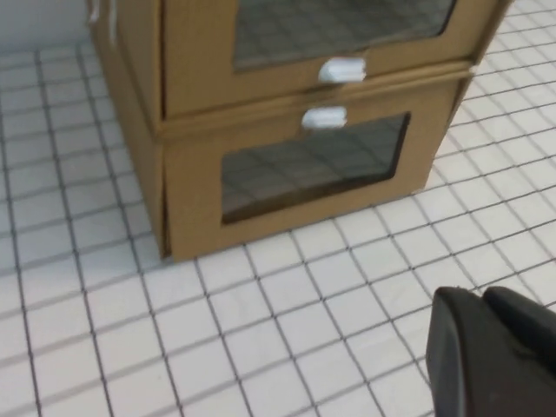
Prompt: the depth at the surface at (102, 330)? Measure in m. Roughly is fine.
Response: about 0.43 meters

Prompt: Quick one: depth of the surface at (101, 133)? Measure in m. Roughly is fine.
Response: about 0.56 meters

Prompt: Report the depth value at the surface at (417, 166). Measure in m. Roughly is fine.
Response: about 0.52 meters

Prompt: How far does the surface at (266, 337) lie from the point of view of this shot? Measure in m. Roughly is fine.
Response: about 0.44 meters

Prompt: Estimate depth: the surface at (381, 217). Measure in m. Roughly is fine.
Response: about 0.53 meters

Prompt: When you look at this photo, can you tell me which of the two, the surface at (453, 121) or the surface at (400, 318), is positioned farther away from the camera that took it?
Response: the surface at (453, 121)

